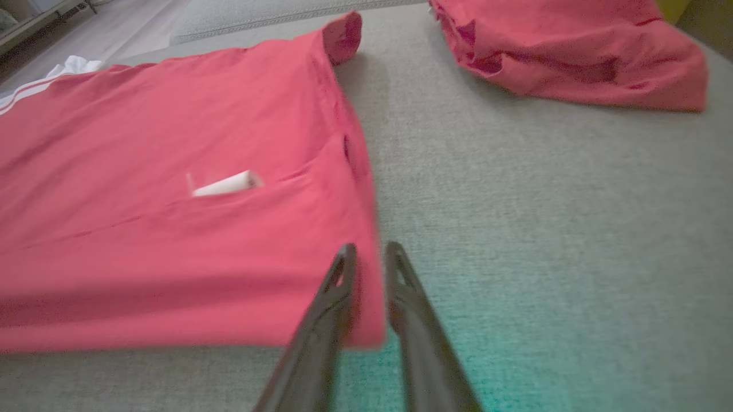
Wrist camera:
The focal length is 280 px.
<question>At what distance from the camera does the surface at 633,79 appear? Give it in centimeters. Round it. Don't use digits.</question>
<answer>Fifteen centimetres.</answer>
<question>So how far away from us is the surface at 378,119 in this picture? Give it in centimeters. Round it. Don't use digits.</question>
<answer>Seventeen centimetres.</answer>
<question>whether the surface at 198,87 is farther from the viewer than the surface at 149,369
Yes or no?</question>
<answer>Yes.</answer>
